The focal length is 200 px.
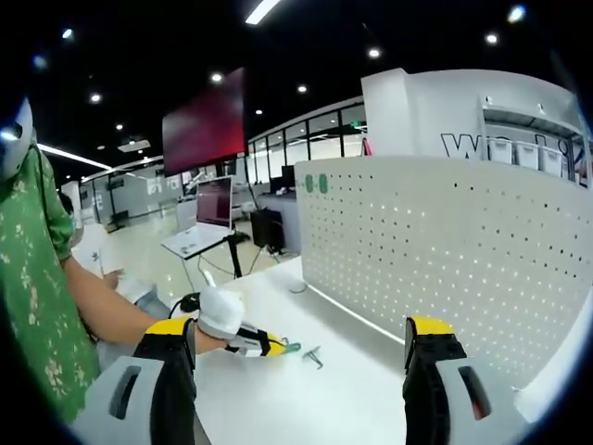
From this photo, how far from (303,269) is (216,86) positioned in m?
0.757

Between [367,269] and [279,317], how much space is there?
0.255m

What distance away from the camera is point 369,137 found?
8.121 feet

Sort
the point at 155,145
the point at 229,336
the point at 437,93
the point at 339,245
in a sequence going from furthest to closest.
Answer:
the point at 155,145 → the point at 437,93 → the point at 339,245 → the point at 229,336

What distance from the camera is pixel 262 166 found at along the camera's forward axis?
18.498ft

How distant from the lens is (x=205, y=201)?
904 mm

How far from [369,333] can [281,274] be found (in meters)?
0.379

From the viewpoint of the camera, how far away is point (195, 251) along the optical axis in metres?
0.664

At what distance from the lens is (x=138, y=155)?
4126mm

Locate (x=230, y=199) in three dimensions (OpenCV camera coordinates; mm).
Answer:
(-294, -126, 787)

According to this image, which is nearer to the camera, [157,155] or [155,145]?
[155,145]

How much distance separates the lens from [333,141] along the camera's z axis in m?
3.974

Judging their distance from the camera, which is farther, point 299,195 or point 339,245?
point 299,195

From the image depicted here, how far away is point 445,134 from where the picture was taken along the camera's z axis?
5.823 feet

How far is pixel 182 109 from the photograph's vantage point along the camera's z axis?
666 millimetres

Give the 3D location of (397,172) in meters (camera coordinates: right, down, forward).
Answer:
(0.160, -0.092, 0.281)

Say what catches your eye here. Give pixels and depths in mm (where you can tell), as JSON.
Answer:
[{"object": "green shirt", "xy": [37, 306]}, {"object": "stand", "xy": [234, 258], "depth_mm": 999}, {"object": "plate", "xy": [435, 250], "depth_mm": 254}, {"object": "loose hook", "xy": [312, 354], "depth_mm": 338}]

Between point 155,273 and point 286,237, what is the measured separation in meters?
2.110
